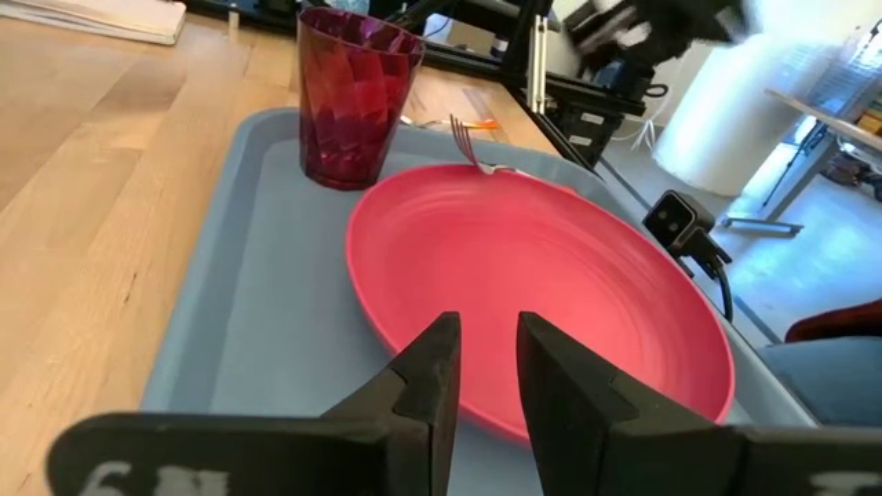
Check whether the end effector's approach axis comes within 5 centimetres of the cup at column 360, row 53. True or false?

False.

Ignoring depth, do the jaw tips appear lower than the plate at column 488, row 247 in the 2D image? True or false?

True.

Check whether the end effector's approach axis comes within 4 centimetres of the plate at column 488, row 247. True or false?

False.

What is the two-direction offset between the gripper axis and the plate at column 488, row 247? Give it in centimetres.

right: 2.2, down: 5.8

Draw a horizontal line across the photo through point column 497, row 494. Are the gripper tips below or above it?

Above.

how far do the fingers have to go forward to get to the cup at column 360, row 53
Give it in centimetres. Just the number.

21.6

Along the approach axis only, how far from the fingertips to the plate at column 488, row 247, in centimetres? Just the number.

22.7

